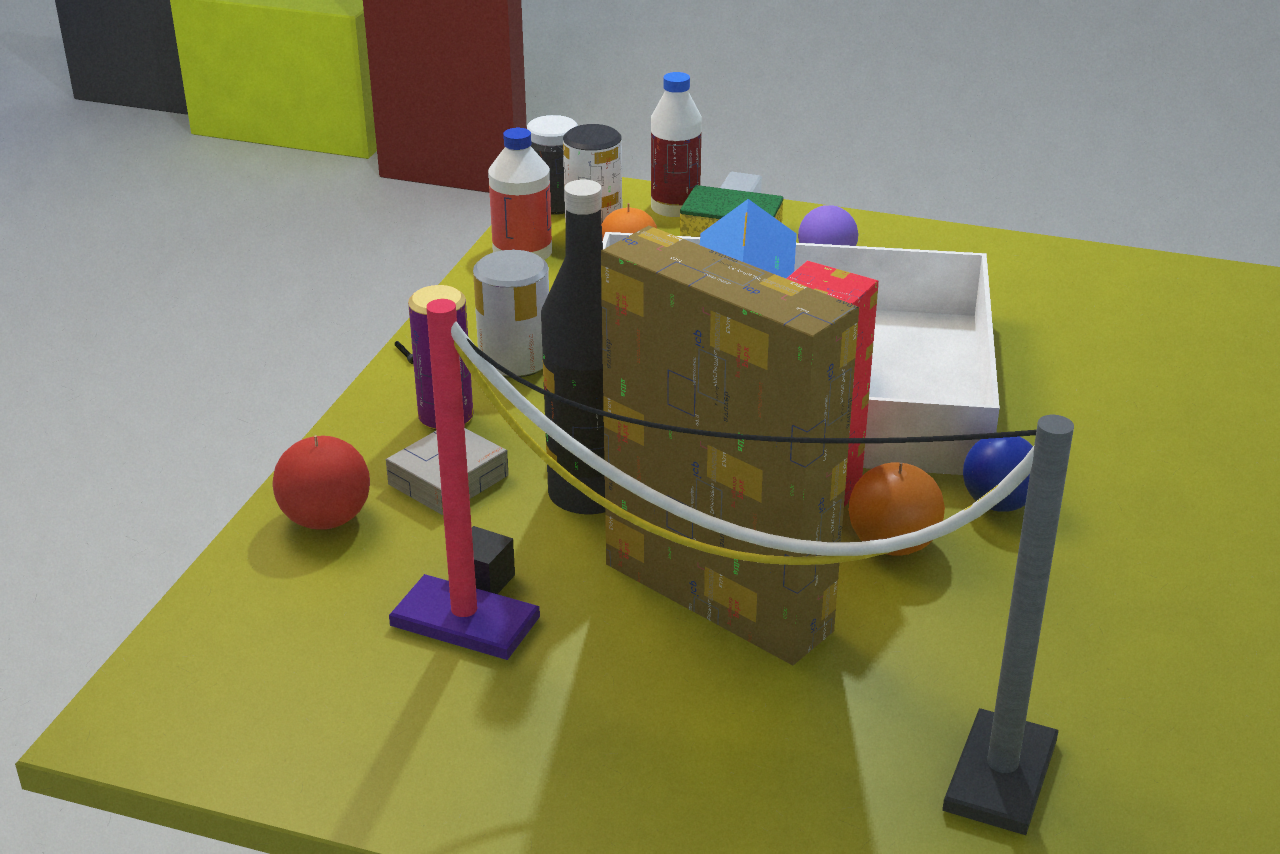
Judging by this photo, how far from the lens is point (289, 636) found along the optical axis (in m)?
1.380

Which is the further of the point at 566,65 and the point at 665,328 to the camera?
the point at 566,65

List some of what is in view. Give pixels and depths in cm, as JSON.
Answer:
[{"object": "bottle", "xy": [520, 197], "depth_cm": 186.8}, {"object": "ball", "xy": [828, 227], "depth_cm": 186.6}]

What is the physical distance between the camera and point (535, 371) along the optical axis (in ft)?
5.617

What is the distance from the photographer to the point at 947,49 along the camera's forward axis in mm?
4646

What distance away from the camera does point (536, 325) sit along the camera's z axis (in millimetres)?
1685

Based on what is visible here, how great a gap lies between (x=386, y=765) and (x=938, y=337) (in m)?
0.792

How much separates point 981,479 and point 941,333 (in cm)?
32.6

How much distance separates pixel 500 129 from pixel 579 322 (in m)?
2.469

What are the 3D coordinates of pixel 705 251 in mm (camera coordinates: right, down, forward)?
(49, -133, 1288)

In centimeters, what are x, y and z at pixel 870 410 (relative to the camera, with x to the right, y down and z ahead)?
(20.9, -1.5, 154.3)

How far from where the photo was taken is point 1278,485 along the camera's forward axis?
155.3 centimetres

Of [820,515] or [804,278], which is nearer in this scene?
[820,515]

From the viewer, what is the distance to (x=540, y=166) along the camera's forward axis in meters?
1.872

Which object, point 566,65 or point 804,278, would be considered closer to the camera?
point 804,278

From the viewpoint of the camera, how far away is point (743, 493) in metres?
1.300

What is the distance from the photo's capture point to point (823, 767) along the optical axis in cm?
125.5

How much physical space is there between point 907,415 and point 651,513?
29.1 centimetres
